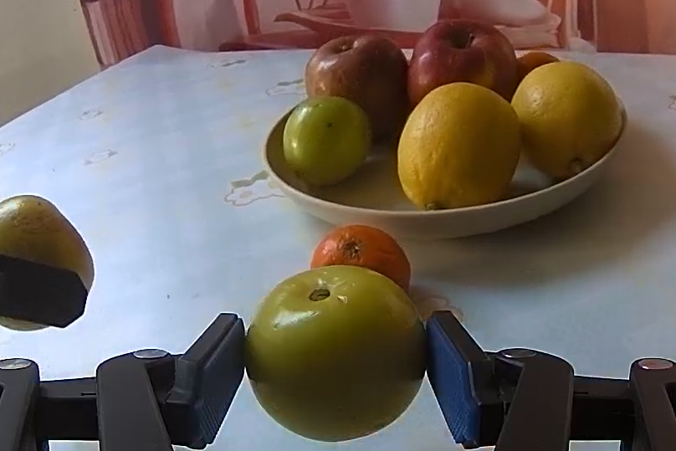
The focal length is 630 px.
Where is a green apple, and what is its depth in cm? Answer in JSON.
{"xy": [334, 353], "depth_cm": 12.5}
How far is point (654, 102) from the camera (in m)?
0.36
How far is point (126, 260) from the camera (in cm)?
31.1
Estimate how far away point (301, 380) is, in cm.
12.5
